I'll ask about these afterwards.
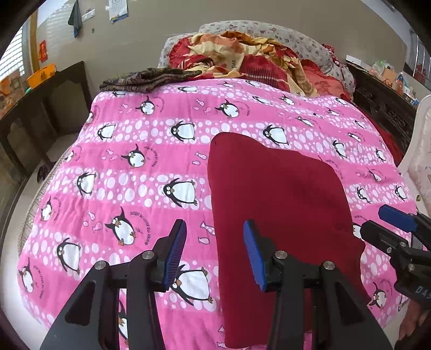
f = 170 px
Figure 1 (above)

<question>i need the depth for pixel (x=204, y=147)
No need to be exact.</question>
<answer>Pixel (x=204, y=147) sits about 31 cm away.</answer>
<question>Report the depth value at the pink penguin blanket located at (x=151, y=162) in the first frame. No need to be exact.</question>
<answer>Around 28 cm.</answer>
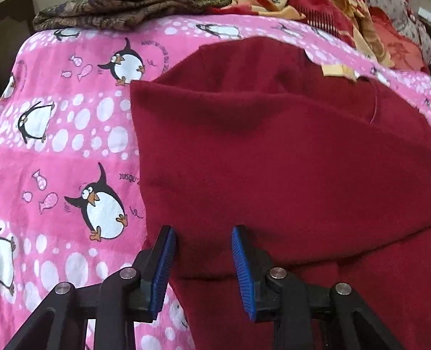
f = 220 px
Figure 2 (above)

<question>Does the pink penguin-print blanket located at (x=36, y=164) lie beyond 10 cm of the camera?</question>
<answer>yes</answer>
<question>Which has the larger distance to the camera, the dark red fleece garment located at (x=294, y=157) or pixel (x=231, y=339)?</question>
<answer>The dark red fleece garment located at (x=294, y=157) lies farther out.</answer>
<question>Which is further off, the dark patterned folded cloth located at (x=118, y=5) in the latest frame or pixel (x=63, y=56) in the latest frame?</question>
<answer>Pixel (x=63, y=56) in the latest frame lies farther out.</answer>
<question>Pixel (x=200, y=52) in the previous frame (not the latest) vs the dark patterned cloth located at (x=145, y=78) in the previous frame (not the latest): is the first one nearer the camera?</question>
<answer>no</answer>
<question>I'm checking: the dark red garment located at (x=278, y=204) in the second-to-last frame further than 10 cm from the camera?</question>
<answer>yes</answer>
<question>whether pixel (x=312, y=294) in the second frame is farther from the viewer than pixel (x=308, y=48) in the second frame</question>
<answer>no</answer>
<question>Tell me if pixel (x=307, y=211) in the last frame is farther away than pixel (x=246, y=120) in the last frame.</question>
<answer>no</answer>
